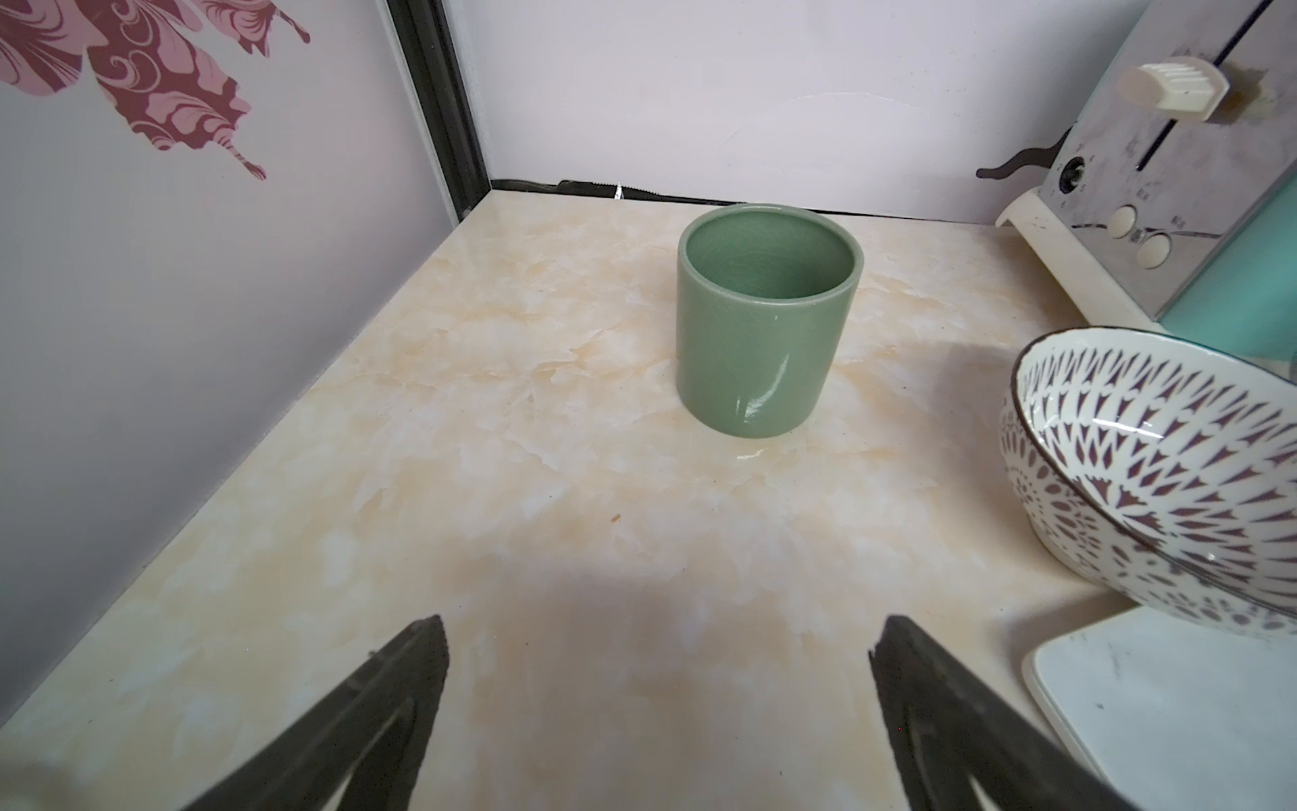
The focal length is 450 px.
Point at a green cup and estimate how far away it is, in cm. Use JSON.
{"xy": [765, 329], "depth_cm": 18.1}
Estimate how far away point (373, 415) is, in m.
0.24
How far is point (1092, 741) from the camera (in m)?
0.14
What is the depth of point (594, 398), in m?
0.25
